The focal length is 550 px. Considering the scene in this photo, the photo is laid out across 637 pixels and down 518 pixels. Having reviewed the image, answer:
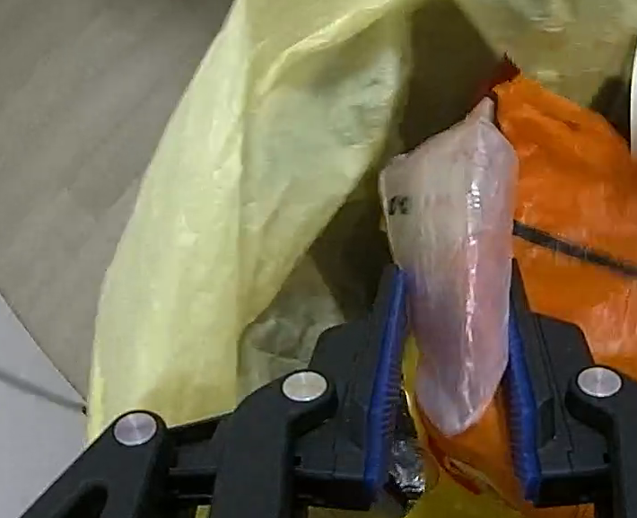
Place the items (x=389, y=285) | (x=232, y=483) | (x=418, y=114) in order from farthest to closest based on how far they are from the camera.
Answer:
(x=418, y=114) → (x=389, y=285) → (x=232, y=483)

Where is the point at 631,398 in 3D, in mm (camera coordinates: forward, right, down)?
(69, 43, 22)

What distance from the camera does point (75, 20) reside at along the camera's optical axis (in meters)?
0.958

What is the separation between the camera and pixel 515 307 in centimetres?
9.8

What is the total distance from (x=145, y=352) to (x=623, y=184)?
0.124 meters

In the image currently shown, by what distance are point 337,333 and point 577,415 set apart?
43 mm

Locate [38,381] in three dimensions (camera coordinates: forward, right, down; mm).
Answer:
(568, -327, 151)

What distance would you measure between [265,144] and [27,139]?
2.990 ft

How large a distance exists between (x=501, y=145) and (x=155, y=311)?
0.077 metres

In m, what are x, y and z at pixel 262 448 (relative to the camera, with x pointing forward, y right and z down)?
(0.071, -0.008, 0.026)

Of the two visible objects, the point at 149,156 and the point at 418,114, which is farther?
the point at 149,156

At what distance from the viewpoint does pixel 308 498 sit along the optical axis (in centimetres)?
7.3

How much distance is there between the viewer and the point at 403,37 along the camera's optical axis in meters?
0.145

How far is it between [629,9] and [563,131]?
6.1 cm

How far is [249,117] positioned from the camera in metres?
0.110

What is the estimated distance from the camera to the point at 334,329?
99mm

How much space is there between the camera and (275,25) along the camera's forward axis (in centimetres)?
12.1

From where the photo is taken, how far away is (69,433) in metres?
0.524

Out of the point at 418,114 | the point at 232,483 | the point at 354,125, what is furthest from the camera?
the point at 418,114

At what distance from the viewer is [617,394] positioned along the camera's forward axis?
71 mm

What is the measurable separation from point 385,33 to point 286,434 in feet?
0.355

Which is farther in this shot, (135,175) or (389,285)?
(135,175)

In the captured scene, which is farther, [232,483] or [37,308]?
[37,308]
